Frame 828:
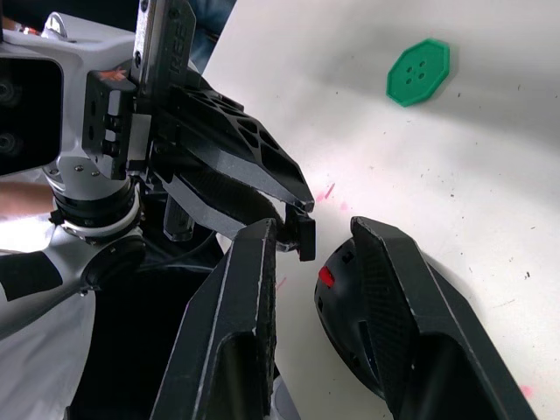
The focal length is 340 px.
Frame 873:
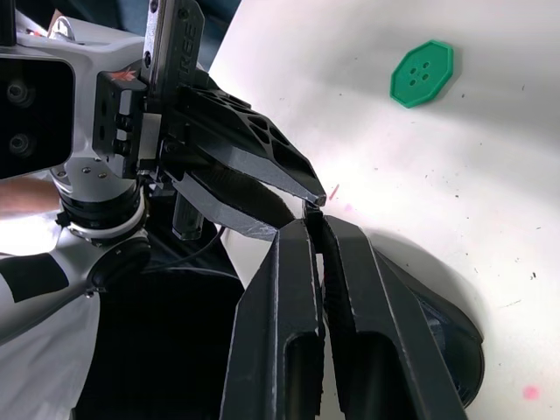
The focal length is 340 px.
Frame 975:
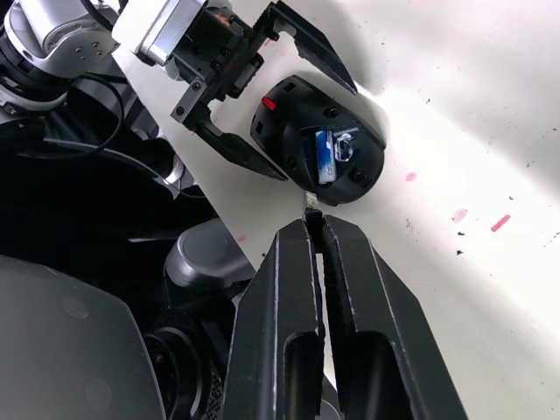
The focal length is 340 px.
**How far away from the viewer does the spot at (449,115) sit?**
201 mm

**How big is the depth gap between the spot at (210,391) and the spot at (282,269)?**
261 mm

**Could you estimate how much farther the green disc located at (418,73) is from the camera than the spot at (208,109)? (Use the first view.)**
110 mm

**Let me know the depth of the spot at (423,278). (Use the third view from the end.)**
66 mm

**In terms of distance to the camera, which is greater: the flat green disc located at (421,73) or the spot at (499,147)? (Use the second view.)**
the flat green disc located at (421,73)

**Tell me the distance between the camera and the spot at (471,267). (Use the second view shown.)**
179 mm

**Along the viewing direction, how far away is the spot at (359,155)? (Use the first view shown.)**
260 mm

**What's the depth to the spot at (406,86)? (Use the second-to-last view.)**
241 mm

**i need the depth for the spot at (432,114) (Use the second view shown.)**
222 mm

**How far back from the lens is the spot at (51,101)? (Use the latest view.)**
291 mm

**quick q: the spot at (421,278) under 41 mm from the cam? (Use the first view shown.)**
no

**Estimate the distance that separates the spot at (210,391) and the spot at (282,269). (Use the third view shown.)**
317 mm

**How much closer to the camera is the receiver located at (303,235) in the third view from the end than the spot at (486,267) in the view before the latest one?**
67 mm

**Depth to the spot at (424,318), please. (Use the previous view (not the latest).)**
61 mm

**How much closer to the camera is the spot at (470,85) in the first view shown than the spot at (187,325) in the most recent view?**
157 mm

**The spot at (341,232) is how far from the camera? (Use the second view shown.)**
82 mm

